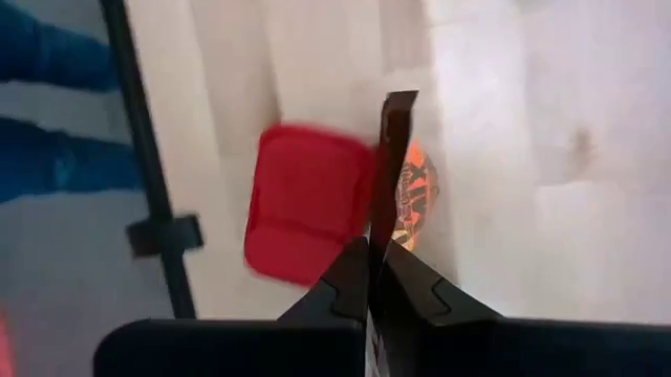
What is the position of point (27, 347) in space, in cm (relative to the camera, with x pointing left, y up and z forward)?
(128.2, -65.0, 139.3)

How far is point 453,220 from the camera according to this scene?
0.203 m

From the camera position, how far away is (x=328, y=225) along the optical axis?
0.132 m

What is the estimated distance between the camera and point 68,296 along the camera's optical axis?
131.2 cm

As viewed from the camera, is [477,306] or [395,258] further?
[395,258]

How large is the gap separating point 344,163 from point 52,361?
73.12 inches

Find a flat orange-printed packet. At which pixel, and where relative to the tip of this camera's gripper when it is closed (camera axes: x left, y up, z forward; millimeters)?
(412,194), offset (-25, 17, 50)

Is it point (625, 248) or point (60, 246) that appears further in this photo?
point (60, 246)

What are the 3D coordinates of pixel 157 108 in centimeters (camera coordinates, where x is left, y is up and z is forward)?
(12.1, 5.5, 22.7)

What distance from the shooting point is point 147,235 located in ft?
0.778

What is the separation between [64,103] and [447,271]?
1.390m

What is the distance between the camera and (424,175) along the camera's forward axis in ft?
0.551

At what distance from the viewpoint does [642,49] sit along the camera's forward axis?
0.171m

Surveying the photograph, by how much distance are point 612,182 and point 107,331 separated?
1.626 meters

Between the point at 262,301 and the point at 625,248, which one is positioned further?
the point at 262,301

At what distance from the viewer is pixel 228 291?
240mm

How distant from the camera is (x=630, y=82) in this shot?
0.174 meters

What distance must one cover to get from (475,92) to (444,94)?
1.7cm
